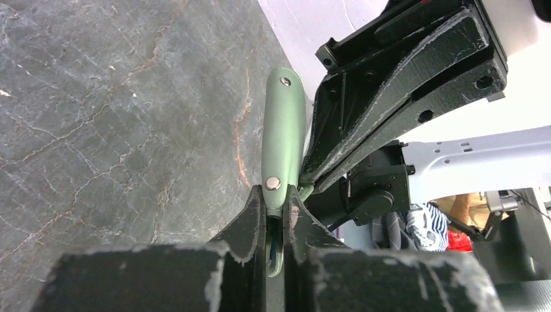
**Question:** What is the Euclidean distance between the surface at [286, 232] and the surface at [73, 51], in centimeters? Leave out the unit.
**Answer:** 19.7

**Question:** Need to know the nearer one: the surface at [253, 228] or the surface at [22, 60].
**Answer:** surface at [253, 228]

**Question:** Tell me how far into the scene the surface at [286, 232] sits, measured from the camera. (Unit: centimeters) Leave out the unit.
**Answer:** 8.6

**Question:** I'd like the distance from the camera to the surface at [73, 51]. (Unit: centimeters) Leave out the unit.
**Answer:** 18.7

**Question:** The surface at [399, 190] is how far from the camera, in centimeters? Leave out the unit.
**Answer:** 32.1

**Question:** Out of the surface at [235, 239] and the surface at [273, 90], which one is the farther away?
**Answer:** surface at [273, 90]

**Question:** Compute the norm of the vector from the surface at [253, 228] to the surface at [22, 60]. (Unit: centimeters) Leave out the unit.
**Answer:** 17.5

